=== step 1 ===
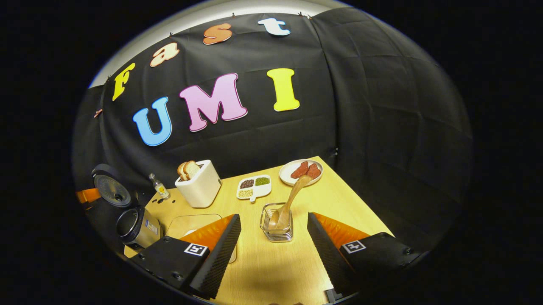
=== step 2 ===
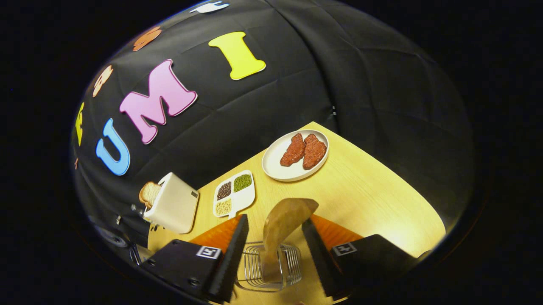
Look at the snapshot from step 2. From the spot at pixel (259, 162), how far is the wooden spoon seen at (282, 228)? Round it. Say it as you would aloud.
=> Thirty-seven centimetres.
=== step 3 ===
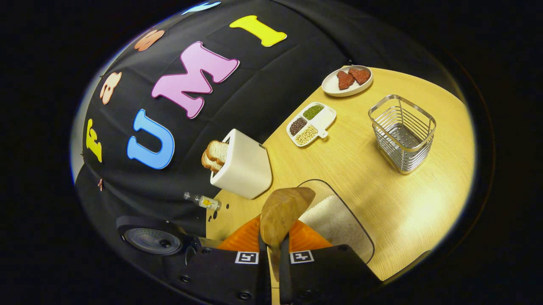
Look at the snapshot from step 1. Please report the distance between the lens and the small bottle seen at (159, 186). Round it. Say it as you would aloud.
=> Fifty-five centimetres.
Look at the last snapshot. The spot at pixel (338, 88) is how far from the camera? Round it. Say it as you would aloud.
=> Forty centimetres.
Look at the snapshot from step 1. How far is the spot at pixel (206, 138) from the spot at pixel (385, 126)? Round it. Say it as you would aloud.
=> One hundred three centimetres.
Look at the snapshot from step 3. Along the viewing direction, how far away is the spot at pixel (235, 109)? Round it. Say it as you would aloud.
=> Fifty-six centimetres.
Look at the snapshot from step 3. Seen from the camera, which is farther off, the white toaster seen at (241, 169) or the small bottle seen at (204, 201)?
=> The small bottle.
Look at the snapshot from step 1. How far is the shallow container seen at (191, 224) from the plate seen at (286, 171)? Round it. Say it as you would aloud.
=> Fifty-two centimetres.
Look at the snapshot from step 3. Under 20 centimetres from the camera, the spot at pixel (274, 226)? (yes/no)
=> Yes.
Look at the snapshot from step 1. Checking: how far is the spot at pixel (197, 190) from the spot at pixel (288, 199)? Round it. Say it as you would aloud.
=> Thirty-eight centimetres.
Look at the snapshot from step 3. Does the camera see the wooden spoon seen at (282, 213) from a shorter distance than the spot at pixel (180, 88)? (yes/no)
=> Yes.
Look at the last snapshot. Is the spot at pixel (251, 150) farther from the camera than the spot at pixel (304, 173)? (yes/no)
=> Yes.
